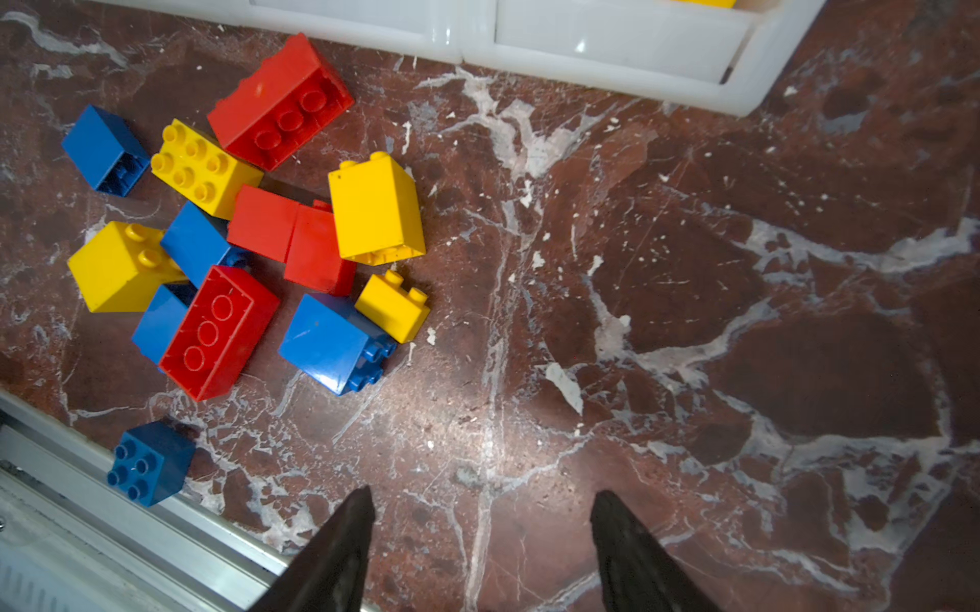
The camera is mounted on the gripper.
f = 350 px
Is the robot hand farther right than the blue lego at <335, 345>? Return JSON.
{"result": true}

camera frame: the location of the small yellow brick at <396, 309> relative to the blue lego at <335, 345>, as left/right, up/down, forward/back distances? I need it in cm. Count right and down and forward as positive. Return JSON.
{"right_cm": 2.6, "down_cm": -1.6, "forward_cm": 1.1}

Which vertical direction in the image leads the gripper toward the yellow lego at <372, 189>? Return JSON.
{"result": "up"}

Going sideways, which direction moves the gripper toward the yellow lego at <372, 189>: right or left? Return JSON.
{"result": "left"}

